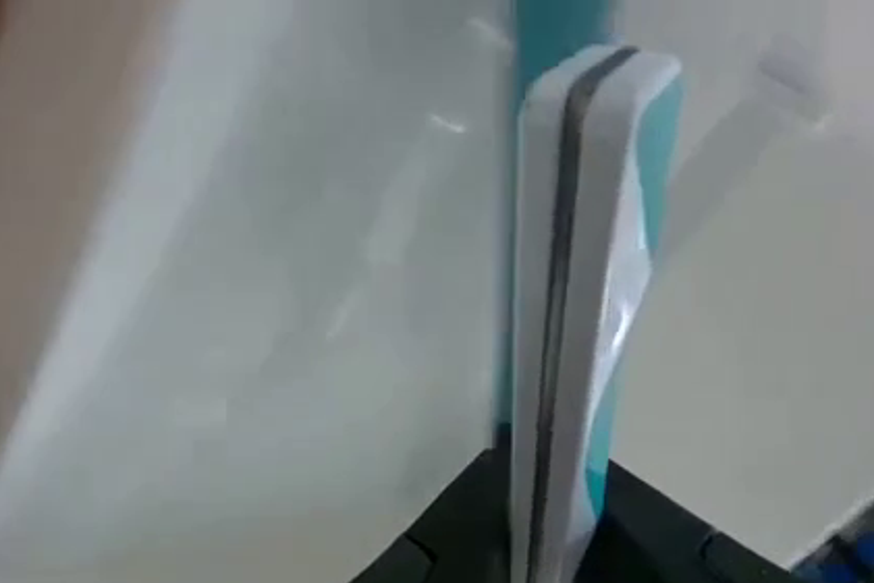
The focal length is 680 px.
In the camera on the hand, the white tub at (204, 353) is how much up or down from the gripper center line? Answer in centimetres. Answer in a sentence. You need 1.5 cm up.
In this wrist-cam shot, should you move up or down to point straight at the slim teal-and-white utensil at (576, 293)? Answer in a sentence. Shift up.
Should the end effector go left or right so it's aligned with the white tub at (204, 353)? Answer in a sentence. That's left.
Please report the distance between the lens and the white tub at (204, 353). Answer in centimetres. Answer in a sentence. It's 12.3 cm away.
Can you tell how far the slim teal-and-white utensil at (576, 293) is from the camera? Answer in centimetres. Tell me briefly. Close to 6.3 cm.
